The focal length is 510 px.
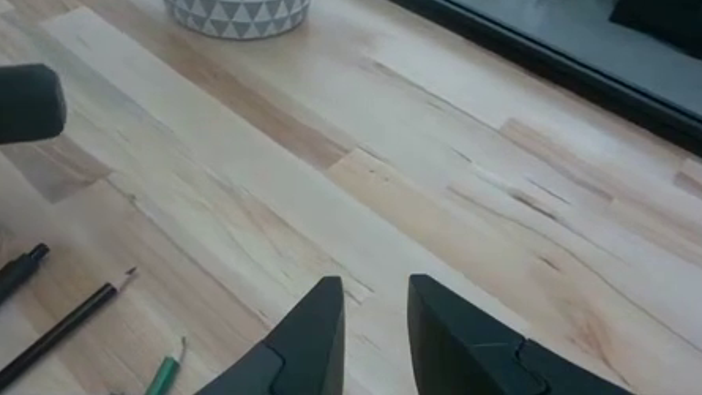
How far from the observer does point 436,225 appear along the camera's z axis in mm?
313

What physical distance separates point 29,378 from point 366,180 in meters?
0.210

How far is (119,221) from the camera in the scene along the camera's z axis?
280 mm

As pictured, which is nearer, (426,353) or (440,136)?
(426,353)

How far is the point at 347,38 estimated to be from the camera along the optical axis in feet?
1.472

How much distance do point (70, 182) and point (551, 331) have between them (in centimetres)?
28.3

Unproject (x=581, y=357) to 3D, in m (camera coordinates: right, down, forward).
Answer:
(0.117, 0.082, 0.265)

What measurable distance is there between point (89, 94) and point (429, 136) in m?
0.243

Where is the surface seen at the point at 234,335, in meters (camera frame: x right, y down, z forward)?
(-0.057, 0.067, 0.244)

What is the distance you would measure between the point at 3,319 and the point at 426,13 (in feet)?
1.381

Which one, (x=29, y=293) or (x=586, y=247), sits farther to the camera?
(x=586, y=247)

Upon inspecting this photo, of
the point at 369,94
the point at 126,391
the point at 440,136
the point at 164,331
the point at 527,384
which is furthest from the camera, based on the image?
the point at 369,94

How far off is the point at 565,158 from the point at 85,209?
1.049 ft

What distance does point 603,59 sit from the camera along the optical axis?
7.586ft

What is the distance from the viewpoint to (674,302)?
0.982ft

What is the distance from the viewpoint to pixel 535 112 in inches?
16.13

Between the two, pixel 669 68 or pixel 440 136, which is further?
pixel 669 68

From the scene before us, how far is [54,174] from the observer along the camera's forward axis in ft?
0.972

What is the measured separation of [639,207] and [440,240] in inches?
5.86

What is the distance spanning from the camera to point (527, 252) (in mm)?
309

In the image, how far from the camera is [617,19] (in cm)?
260.3

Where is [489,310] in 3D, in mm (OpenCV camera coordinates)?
(74, 60, 276)

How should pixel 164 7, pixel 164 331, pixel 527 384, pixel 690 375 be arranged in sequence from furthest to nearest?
pixel 164 7 > pixel 690 375 > pixel 164 331 > pixel 527 384
